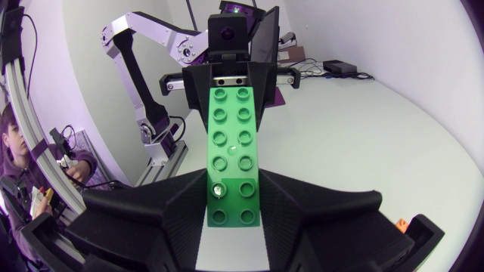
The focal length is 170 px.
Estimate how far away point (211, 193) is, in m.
0.103
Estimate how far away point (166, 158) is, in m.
0.427
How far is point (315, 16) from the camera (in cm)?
118.2
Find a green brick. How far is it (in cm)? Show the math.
Pixel: (232, 163)
Edges: (207, 157), (256, 157)
Size in the image = 256 - 207 = 49 px
Actual size ≈ 3.2 cm
Distance = focal length * actual size / size in the image = 170 * 3.2 / 49 = 11.1 cm
